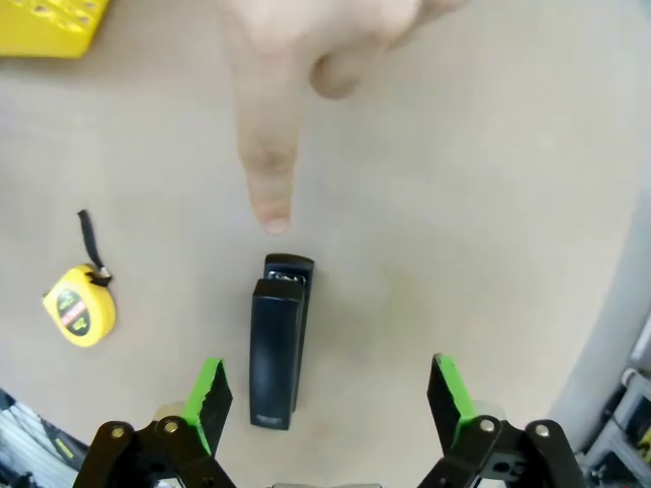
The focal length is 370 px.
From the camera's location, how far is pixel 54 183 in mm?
241

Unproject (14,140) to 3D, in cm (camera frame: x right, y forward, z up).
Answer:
(-27.8, 23.4, 10.1)

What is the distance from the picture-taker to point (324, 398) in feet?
0.885

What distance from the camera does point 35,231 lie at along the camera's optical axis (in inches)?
9.85

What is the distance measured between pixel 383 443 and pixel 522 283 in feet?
0.559

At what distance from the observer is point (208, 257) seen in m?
0.250

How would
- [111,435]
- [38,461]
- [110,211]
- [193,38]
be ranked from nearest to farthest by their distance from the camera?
[111,435]
[193,38]
[110,211]
[38,461]

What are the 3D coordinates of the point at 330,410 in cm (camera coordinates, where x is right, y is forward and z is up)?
(0.3, 27.2, -12.2)

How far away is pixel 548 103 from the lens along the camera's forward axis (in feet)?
0.720

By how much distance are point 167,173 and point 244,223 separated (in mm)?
67

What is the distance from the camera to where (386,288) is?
25.0 cm

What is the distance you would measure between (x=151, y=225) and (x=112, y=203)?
38mm

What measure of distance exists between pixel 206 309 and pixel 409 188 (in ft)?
0.542

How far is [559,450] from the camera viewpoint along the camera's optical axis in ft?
0.260

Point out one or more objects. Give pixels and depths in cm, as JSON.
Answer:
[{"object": "black desk stapler", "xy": [277, 351], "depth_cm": 20.7}, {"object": "round yellow tape measure", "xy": [79, 305], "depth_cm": 23.7}]

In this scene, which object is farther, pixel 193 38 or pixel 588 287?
pixel 588 287

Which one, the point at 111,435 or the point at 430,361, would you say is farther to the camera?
the point at 430,361

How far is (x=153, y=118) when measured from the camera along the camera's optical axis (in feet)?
0.754
